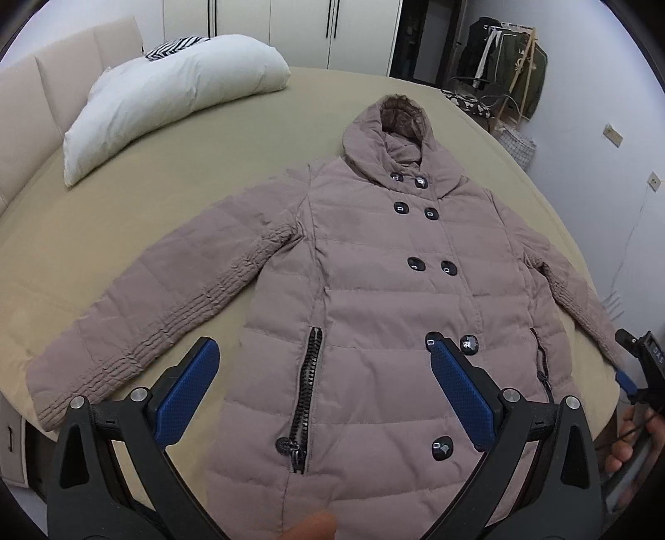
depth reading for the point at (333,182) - 46.7 cm.
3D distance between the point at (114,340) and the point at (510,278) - 63.0 cm.
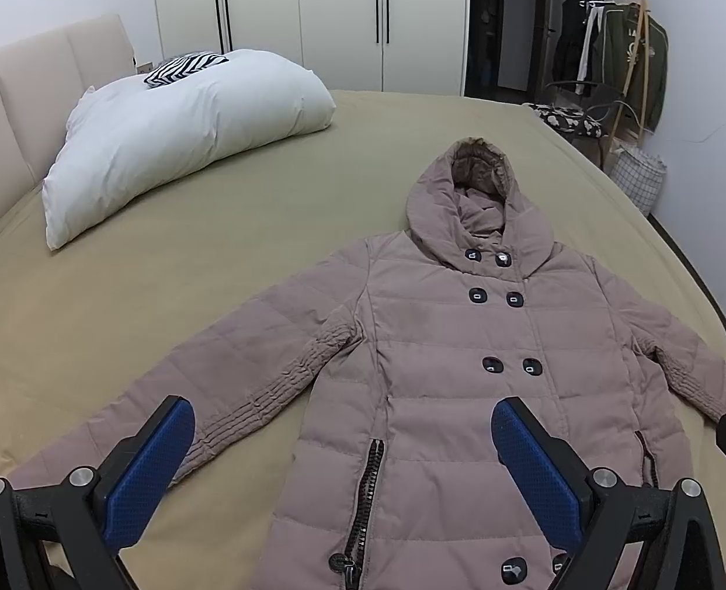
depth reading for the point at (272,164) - 96.7 cm.
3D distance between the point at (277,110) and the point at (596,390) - 100.3 cm.
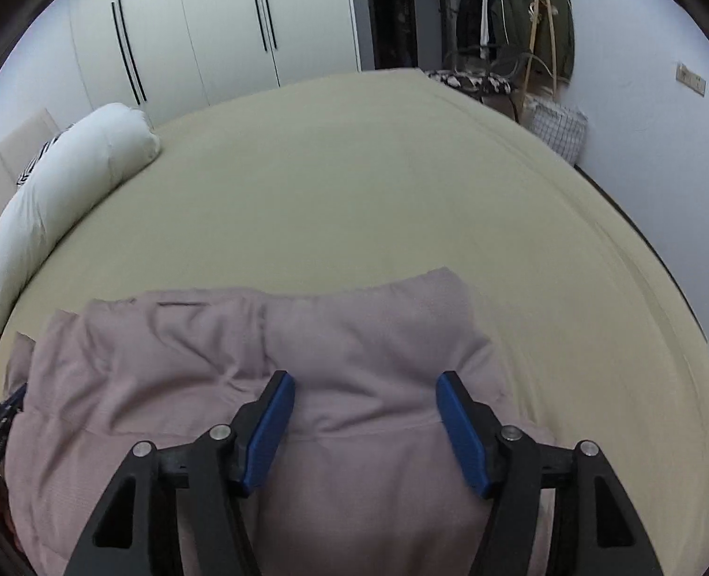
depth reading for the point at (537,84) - 126.4 cm.
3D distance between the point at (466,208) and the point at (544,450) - 27.3 cm.
